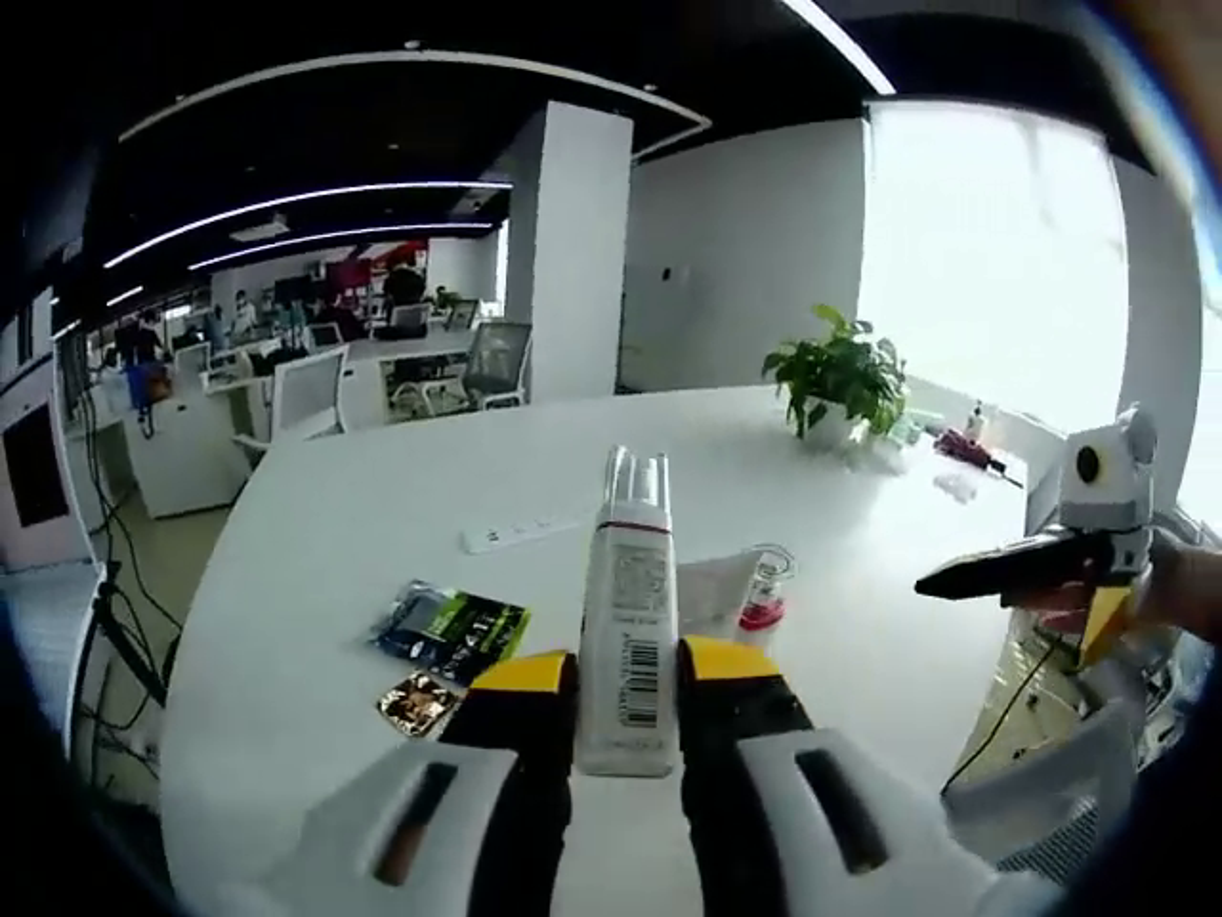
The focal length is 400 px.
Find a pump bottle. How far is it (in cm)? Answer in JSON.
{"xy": [629, 621], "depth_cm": 10.7}
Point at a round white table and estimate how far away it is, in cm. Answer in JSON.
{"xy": [344, 574], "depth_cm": 42.2}
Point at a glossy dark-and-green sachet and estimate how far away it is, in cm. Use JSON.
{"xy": [443, 625], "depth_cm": 37.3}
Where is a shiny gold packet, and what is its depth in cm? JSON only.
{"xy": [419, 700], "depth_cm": 28.5}
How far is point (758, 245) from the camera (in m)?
2.518
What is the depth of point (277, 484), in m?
0.597
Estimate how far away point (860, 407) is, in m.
0.828
